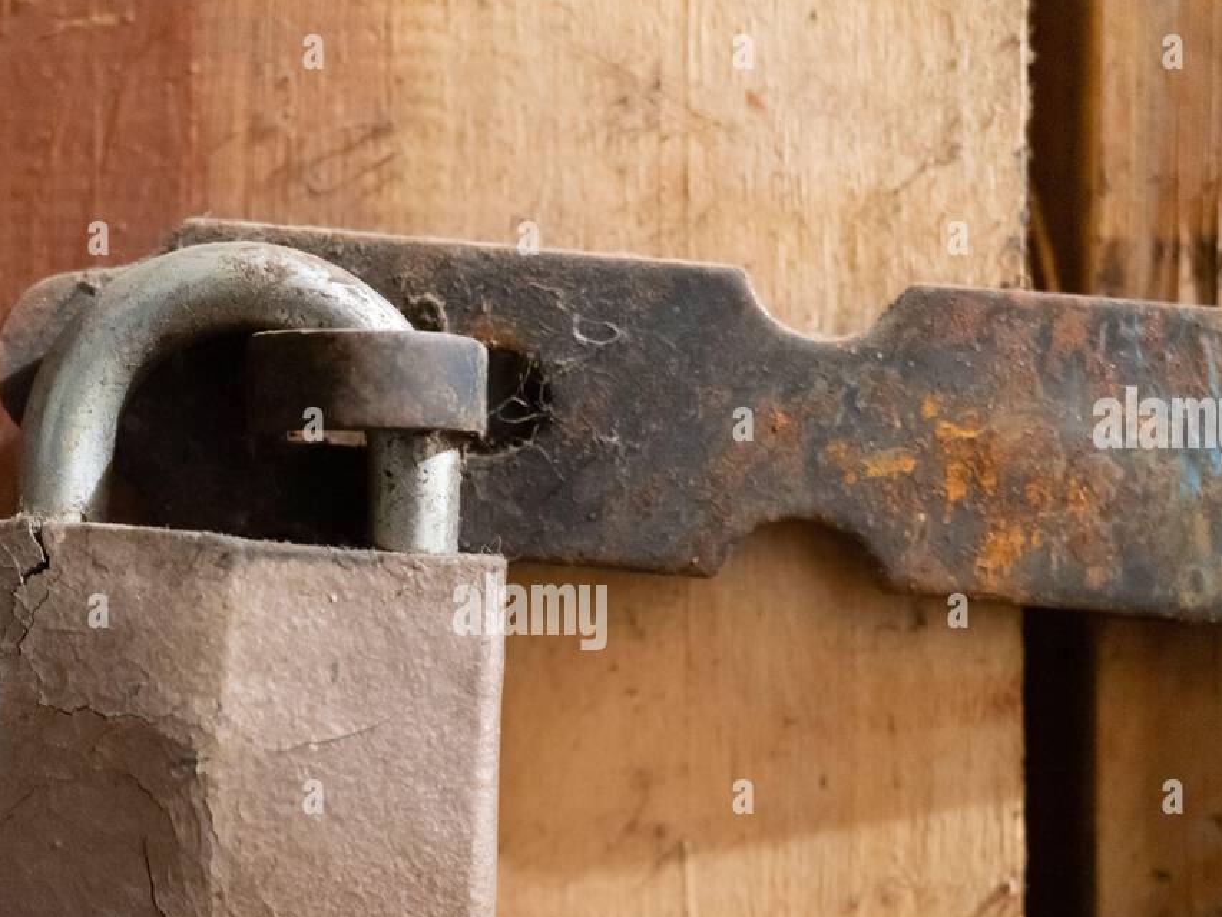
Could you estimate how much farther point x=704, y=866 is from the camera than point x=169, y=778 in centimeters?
Point x=704, y=866 sits 4.1 centimeters further back.
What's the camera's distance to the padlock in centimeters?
It's about 21.6 centimeters away.
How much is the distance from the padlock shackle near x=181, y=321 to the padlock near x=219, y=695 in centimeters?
4.2 centimeters
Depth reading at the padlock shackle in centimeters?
The padlock shackle sits about 22.6 centimeters away.
